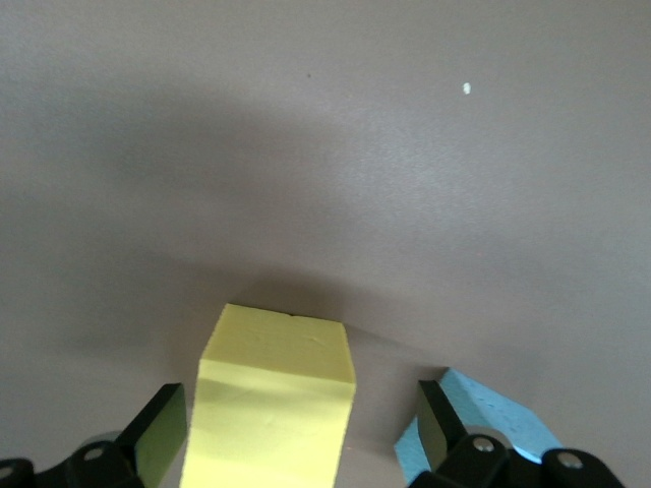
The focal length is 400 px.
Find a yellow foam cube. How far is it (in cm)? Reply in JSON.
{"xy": [277, 380], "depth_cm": 15.1}
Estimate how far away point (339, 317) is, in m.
0.209
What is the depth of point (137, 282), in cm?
19.7
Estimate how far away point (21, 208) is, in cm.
18.5
